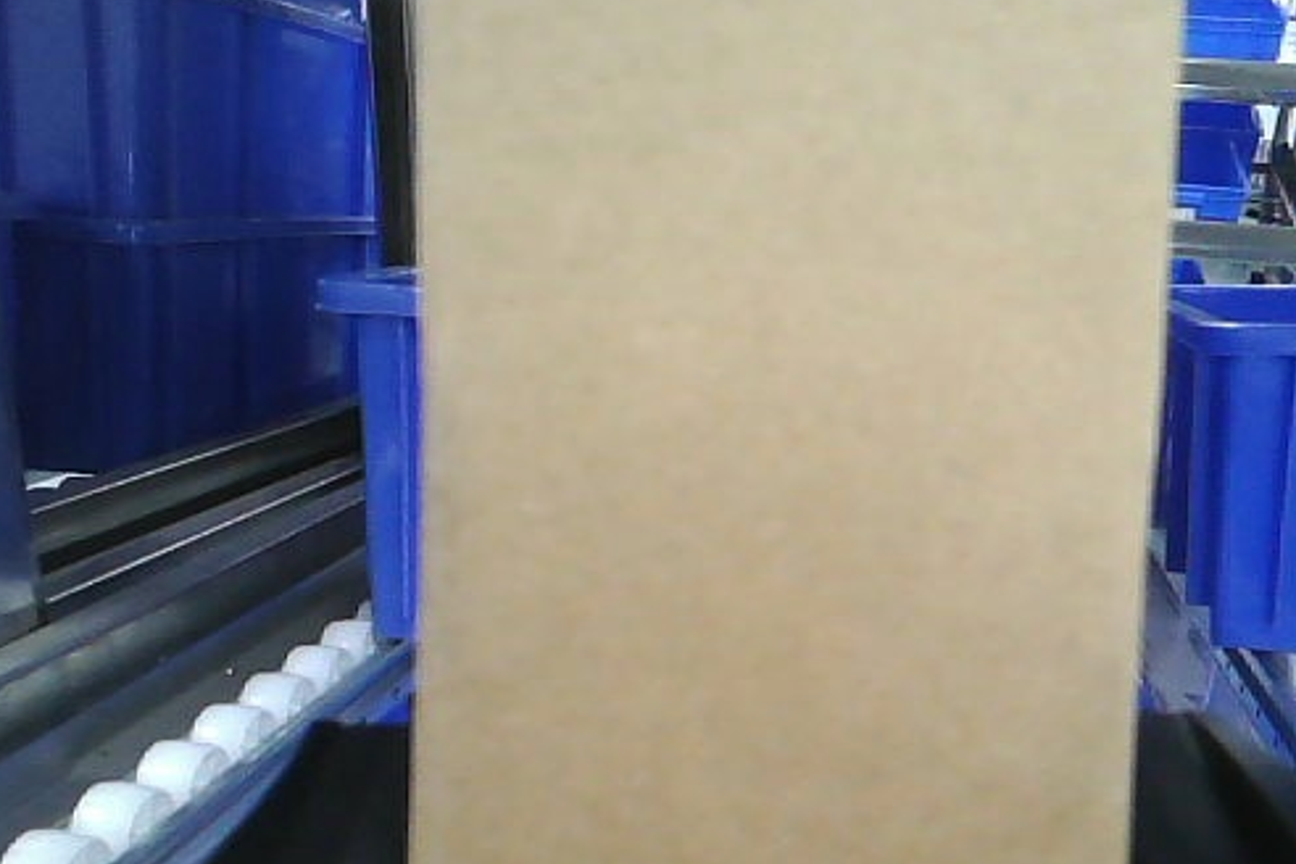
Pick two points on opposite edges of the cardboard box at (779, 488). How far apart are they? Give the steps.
Physical size ≈ 4.6 cm
Endpoints: (424, 487), (1149, 491)
Size in pixels = √((1149 − 424)² + (491 − 487)²) = 725 px
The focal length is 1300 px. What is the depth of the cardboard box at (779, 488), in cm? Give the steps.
Distance = focal length × physical size / size in pixels = 1300 × 4.6 / 725 = 8.2 cm
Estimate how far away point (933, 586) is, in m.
0.081
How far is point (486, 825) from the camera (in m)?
0.087
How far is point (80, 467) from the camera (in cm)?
86.5
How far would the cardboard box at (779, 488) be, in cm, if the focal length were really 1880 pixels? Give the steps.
Distance = focal length × physical size / size in pixels = 1880 × 4.6 / 725 = 11.9 cm
